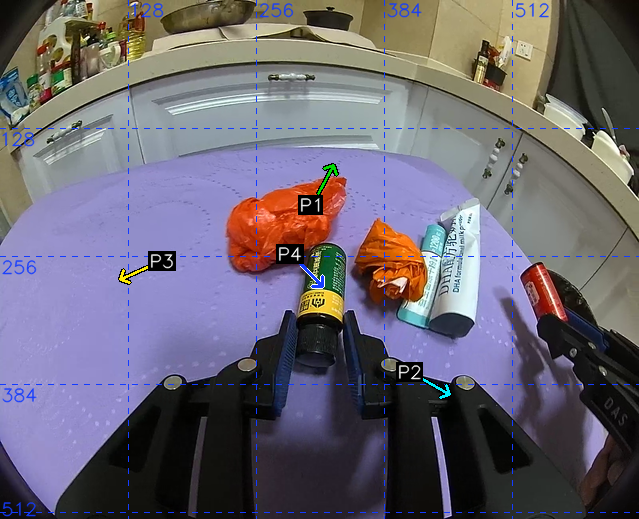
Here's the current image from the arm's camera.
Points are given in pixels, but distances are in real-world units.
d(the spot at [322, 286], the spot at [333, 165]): 20.2 centimeters.
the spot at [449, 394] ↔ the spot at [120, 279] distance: 21.1 centimeters.
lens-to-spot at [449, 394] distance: 6.5 centimeters.
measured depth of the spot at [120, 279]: 14.1 centimeters.
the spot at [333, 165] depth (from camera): 28.1 centimeters.
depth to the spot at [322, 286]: 12.4 centimeters.
